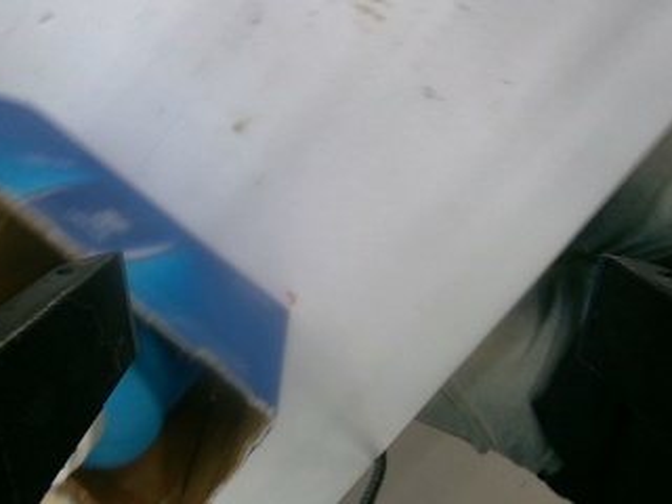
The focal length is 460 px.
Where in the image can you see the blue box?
[133,261]

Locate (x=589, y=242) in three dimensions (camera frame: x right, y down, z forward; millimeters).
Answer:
(290, -11, 538)

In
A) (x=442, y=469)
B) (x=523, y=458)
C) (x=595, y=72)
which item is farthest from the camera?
(x=442, y=469)

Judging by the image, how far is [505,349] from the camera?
49.4cm

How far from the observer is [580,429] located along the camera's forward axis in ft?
1.545

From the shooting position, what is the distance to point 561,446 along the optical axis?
1.564ft

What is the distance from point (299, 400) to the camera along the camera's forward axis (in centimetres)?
37.3

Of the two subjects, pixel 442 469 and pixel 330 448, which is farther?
pixel 442 469

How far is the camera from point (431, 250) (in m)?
0.364

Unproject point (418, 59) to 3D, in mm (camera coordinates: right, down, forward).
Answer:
(61, -142, 341)

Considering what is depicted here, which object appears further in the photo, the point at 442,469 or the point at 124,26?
the point at 442,469

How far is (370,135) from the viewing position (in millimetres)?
346

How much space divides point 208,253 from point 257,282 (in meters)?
0.045

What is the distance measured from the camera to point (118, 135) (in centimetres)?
33.0

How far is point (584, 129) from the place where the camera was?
358 mm

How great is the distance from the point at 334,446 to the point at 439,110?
0.928 ft

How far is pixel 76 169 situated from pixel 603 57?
38.1cm

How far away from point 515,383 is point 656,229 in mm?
219
